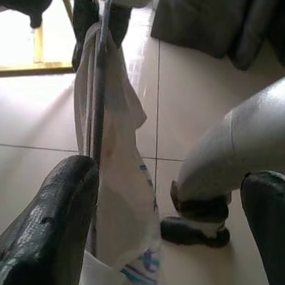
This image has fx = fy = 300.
Compared with the point at x=146, y=67, is the point at x=173, y=155 closer to the camera? True or false? true
Please tell me the depth of the point at x=43, y=58 as seen from the camera. 105.3 cm
Which object has the greater depth, the point at x=23, y=98 or the point at x=266, y=205? the point at x=23, y=98
Estimate the distance between the camera and the point at x=21, y=228. 6.2 cm
what depth is the point at x=38, y=144 at 90.3 cm
